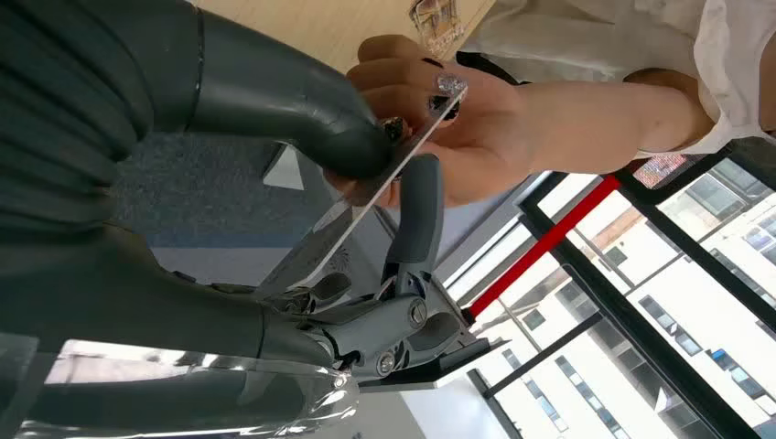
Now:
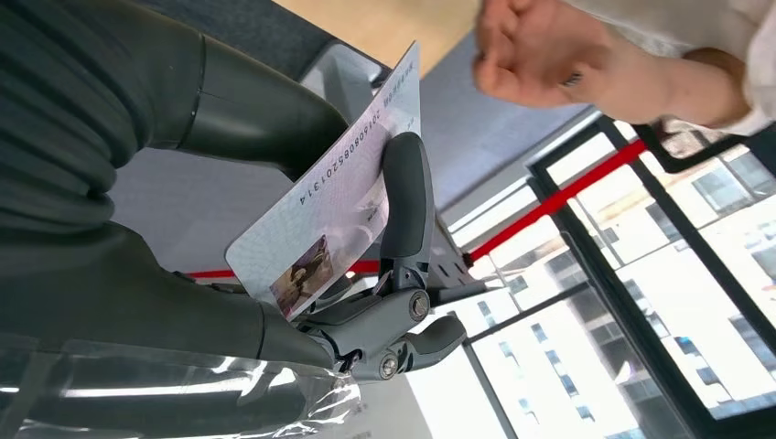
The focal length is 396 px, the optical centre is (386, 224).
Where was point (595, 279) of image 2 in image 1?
[606, 308]
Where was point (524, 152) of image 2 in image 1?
[512, 191]
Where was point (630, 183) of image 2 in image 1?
[622, 204]
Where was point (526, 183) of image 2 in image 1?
[519, 221]
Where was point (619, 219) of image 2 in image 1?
[621, 239]
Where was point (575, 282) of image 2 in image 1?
[591, 310]
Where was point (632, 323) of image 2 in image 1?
[654, 347]
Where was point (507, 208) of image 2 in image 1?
[503, 250]
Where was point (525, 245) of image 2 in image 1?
[532, 280]
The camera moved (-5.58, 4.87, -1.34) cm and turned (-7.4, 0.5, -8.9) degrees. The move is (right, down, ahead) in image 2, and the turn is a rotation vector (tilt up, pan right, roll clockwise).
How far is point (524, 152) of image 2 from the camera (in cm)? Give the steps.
In image 1: (512, 191)
Lens distortion: small
With the camera's turn undone = (512, 191) rotated by (7.4, -0.5, 8.9) degrees = (518, 159)
Parallax in y = 159 - 152 = 7 px, too small to triangulate
Estimated depth ~ 334.8 cm
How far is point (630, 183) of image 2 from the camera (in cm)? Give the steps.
In image 1: (622, 204)
Lens distortion: small
With the camera's turn undone = (622, 204) rotated by (7.4, -0.5, 8.9) degrees = (624, 189)
Parallax in x = 624 - 630 = -6 px, too small to triangulate
Estimated depth ~ 319.4 cm
